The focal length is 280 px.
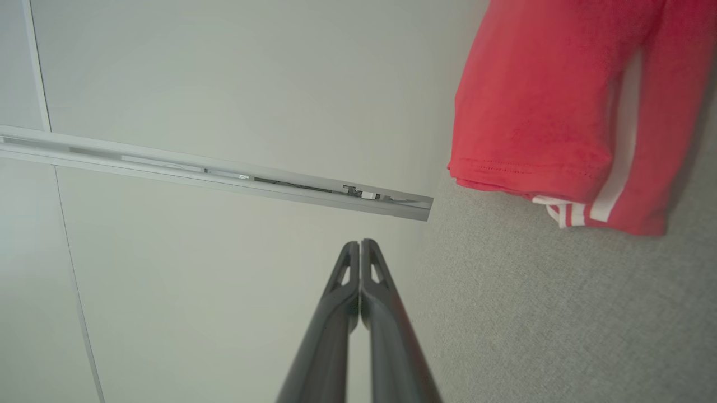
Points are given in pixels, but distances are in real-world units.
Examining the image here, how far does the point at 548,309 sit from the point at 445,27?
23.47 inches

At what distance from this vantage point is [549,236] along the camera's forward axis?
0.722 ft

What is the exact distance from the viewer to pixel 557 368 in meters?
0.194

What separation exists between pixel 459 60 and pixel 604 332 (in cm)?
58.6

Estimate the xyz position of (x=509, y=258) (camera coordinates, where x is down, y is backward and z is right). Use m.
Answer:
(0.055, -0.262, 0.144)

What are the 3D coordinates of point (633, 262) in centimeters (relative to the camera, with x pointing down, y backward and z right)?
(3.5, -15.4, 15.8)

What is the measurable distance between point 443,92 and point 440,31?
4.94 inches

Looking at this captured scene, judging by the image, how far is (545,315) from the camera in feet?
0.699

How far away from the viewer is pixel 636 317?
0.147 metres

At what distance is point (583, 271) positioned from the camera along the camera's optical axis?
185 millimetres

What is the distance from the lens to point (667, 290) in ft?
0.441

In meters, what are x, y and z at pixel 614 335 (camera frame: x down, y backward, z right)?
(0.079, -0.157, 0.151)

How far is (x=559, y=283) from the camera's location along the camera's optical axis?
0.671ft

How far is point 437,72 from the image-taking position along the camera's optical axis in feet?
1.943

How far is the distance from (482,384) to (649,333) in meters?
0.197

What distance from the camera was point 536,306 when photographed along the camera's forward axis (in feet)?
0.728

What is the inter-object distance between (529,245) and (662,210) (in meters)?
0.107
